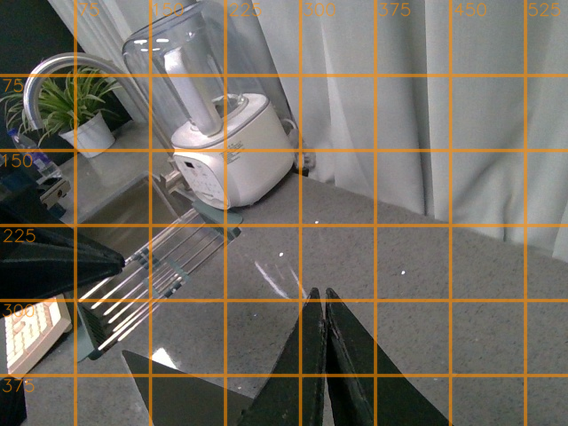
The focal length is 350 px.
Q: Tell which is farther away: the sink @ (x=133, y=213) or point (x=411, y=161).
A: sink @ (x=133, y=213)
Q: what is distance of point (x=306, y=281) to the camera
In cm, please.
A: 55.2
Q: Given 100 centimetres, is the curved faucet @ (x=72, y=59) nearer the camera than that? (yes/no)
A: Yes.
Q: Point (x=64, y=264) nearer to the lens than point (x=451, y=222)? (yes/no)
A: Yes.
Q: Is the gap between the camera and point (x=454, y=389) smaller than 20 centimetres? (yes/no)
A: No.
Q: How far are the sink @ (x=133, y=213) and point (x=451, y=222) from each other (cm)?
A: 90.4
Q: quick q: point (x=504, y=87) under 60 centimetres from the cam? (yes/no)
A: Yes.
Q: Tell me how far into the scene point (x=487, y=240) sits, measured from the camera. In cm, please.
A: 48.5
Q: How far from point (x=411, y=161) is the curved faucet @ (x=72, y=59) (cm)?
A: 66.1
